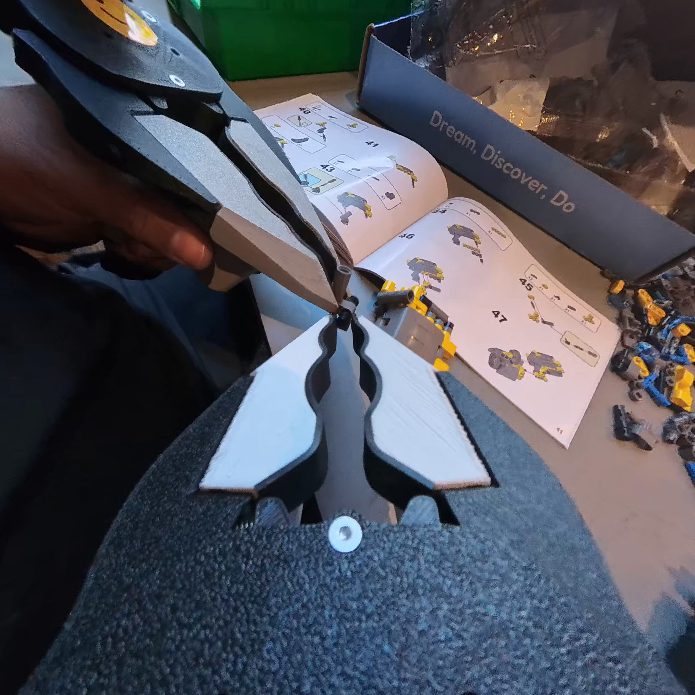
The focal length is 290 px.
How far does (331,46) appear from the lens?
0.31m

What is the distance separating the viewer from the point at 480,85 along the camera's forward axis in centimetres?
26.8

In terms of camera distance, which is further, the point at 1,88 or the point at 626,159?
the point at 626,159

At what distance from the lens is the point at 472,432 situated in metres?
0.08

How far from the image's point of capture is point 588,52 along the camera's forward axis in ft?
0.81

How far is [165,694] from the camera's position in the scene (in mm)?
36

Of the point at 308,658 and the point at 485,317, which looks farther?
the point at 485,317

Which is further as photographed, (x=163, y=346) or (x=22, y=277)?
(x=163, y=346)

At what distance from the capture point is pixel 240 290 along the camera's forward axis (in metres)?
0.21

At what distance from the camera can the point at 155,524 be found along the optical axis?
0.185ft

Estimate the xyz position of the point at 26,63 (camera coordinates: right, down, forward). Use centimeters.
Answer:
(-10.3, -9.1, 9.3)

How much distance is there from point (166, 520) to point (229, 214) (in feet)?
0.34

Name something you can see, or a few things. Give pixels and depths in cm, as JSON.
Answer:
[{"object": "tiny black peg", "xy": [344, 317], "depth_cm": 14.7}]

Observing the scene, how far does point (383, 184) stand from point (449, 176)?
0.331 feet

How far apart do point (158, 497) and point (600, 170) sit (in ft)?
1.10

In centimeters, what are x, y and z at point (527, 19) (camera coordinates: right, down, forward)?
(14.4, -26.4, 23.4)

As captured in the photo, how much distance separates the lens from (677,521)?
0.17 metres

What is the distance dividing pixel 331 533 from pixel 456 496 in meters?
0.03
